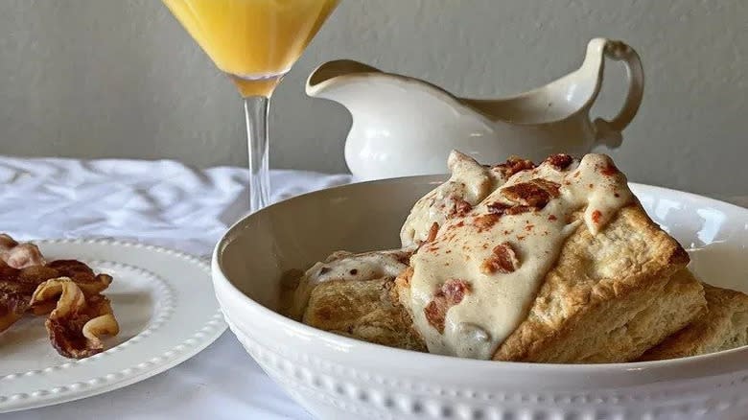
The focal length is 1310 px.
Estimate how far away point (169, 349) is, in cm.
56.7
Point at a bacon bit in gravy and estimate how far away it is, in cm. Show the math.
Position in the image: (445, 302)
Endpoints: (429, 323), (461, 280)
Size in pixels = √((461 - 429)² + (323 - 280)²) = 54 px
True size ≈ 2.0 cm
Distance from the camera = focal length · true size / size in pixels = 1310 · 2.0 / 54 = 48.5 cm
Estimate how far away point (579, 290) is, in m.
0.477
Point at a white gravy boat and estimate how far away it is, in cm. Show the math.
Position in the image: (470, 125)
Endpoints: (312, 96), (640, 102)
Size in pixels = √((640 - 312)² + (102 - 96)²) = 328 px
True size ≈ 19.3 cm
Distance from the camera = focal length · true size / size in pixels = 1310 · 19.3 / 328 = 77.1 cm
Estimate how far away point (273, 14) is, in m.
0.721
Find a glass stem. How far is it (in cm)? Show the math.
Position in the image: (258, 151)
Endpoints: (256, 96), (259, 209)
Size in pixels = √((259 - 256)² + (209 - 96)²) = 113 px
True size ≈ 6.5 cm
Distance from the camera = focal length · true size / size in pixels = 1310 · 6.5 / 113 = 75.4 cm
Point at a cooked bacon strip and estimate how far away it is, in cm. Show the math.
Position in the image: (75, 317)
Endpoints: (44, 282), (103, 349)
Size in pixels = √((103 - 44)² + (349 - 282)²) = 89 px
True size ≈ 4.0 cm
Distance from the camera = focal length · true size / size in pixels = 1310 · 4.0 / 89 = 58.9 cm
